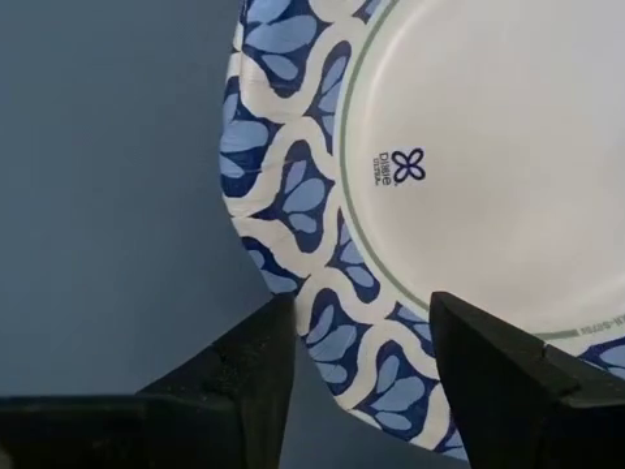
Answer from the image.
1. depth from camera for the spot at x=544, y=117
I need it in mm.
138 millimetres
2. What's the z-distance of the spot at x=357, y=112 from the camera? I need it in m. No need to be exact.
0.14 metres
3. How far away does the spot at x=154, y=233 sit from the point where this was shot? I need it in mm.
147 millimetres
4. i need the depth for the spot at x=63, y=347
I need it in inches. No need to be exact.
6 inches
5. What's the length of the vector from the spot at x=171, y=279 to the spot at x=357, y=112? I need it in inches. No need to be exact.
3 inches
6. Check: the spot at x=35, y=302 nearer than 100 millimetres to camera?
No
